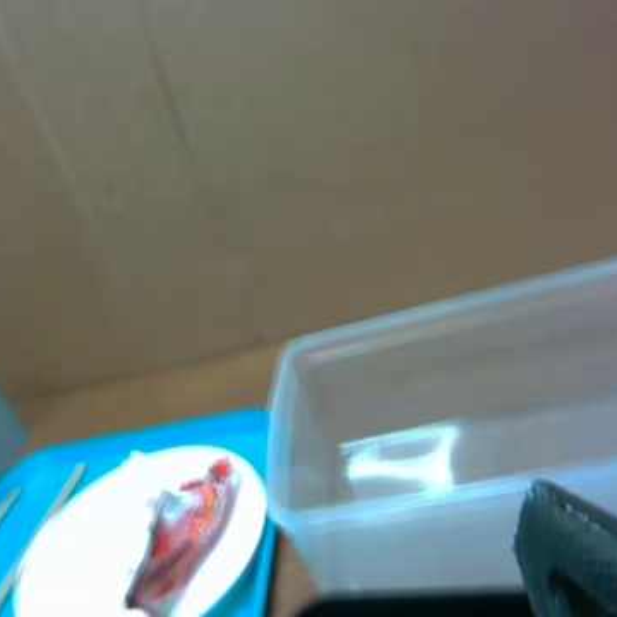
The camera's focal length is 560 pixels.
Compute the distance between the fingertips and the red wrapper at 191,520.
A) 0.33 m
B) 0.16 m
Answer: A) 0.33 m
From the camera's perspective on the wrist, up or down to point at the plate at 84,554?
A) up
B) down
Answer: B) down
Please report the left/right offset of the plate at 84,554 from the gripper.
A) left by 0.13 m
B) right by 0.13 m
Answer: A) left by 0.13 m
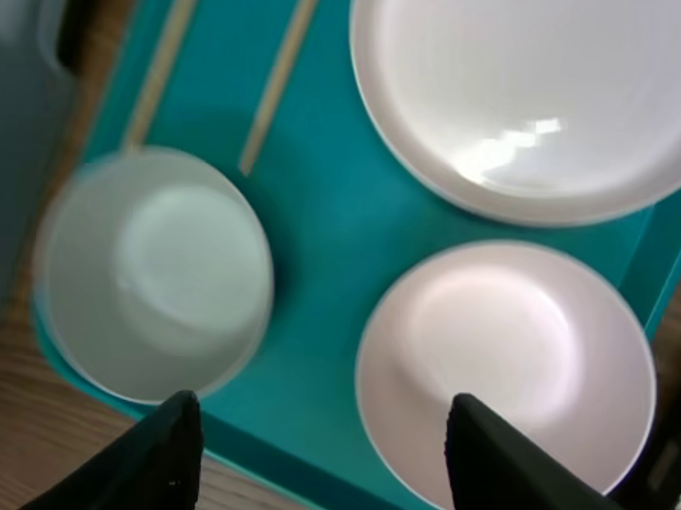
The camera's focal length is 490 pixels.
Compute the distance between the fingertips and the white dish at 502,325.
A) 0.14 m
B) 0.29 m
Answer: A) 0.14 m
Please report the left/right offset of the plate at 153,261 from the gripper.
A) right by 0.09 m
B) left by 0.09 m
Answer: B) left by 0.09 m
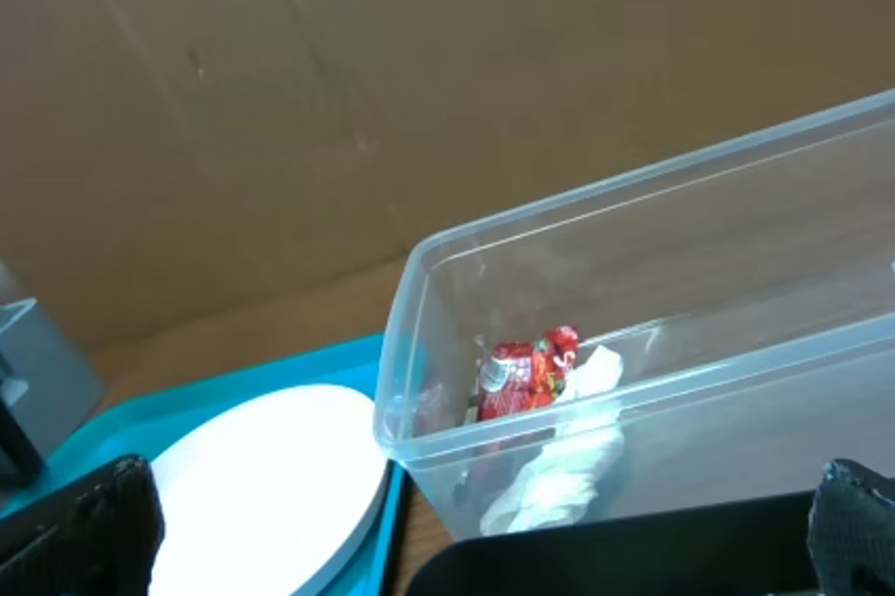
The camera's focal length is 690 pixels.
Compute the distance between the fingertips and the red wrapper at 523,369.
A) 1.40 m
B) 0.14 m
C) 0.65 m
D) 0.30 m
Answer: D) 0.30 m
